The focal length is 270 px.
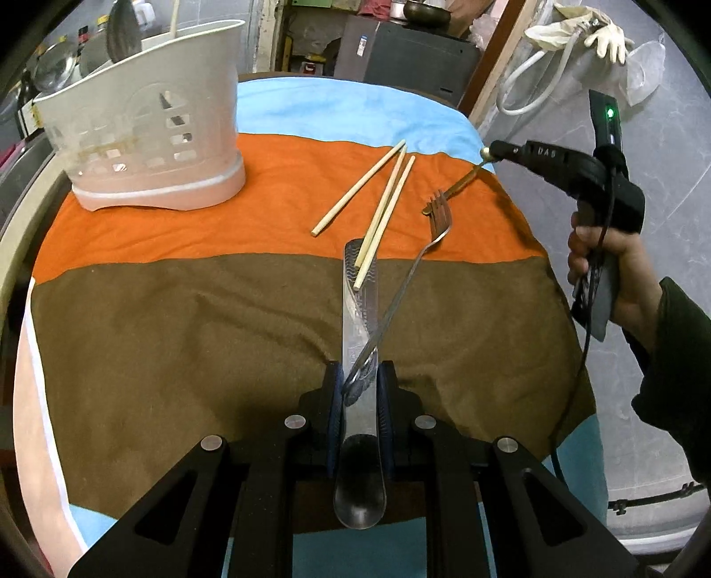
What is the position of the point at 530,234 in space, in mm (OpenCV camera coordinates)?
(191, -72, 250)

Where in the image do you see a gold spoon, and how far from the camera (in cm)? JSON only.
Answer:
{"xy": [463, 180], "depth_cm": 26.0}

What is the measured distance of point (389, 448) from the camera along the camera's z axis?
0.230 ft

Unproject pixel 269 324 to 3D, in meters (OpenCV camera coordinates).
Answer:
(-0.046, 0.013, 0.137)

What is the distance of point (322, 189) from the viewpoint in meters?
0.20

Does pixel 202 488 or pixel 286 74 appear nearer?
pixel 202 488

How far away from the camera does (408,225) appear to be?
203 mm

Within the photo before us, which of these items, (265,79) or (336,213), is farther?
(265,79)

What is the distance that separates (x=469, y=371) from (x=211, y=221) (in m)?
0.20

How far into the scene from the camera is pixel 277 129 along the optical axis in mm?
229

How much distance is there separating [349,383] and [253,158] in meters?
0.20

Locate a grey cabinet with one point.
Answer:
(409,53)

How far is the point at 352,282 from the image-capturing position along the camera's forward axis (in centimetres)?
15.7

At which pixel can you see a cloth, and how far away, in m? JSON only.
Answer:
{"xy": [177, 337], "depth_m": 0.123}

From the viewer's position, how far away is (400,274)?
17.3 centimetres

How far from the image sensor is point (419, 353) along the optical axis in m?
0.15

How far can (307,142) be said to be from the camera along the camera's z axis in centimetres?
23.0

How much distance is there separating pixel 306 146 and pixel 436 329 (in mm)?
201

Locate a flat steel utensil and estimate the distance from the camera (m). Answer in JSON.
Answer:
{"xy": [352, 319], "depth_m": 0.144}

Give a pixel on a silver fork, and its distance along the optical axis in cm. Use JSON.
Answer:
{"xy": [438, 222], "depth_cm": 21.1}

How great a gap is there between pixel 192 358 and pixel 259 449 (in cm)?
8.3

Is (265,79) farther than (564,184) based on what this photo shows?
Yes

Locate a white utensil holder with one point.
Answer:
[147,129]
